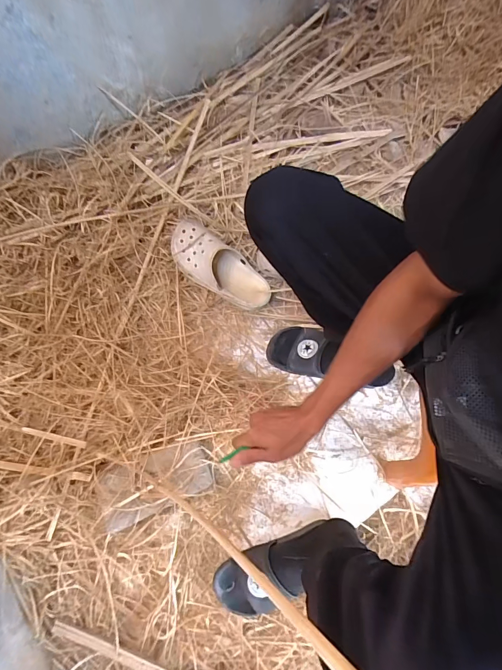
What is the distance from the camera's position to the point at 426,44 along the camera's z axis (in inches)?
40.04

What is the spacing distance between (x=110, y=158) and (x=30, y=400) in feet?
2.043

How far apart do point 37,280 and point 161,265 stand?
0.269 meters

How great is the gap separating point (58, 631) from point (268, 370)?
2.045ft

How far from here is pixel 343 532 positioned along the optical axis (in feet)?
2.147

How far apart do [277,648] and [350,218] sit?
75.9cm

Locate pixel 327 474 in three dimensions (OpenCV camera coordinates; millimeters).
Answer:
(155, 283, 712)

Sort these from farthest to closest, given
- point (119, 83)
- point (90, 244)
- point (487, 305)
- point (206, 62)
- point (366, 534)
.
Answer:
point (206, 62) → point (119, 83) → point (90, 244) → point (366, 534) → point (487, 305)

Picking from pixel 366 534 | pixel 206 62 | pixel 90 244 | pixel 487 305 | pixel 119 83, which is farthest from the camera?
pixel 206 62

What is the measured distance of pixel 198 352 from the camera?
30.68 inches

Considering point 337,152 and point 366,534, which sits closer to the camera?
point 366,534

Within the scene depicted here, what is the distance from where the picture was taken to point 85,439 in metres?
0.722

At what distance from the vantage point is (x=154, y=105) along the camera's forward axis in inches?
36.52

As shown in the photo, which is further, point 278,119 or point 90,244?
point 278,119

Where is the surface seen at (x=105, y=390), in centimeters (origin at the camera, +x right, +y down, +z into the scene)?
(-30.9, 11.8, 74.1)

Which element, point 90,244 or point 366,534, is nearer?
point 366,534

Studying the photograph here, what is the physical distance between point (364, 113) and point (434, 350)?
878mm

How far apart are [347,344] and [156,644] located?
0.669 metres

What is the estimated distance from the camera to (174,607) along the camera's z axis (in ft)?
2.147

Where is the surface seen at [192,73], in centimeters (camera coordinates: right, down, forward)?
(-16.9, -75.7, 101.3)

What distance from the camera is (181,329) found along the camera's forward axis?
782 mm

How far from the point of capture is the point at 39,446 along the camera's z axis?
731 mm

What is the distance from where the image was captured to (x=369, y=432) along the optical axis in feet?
2.413
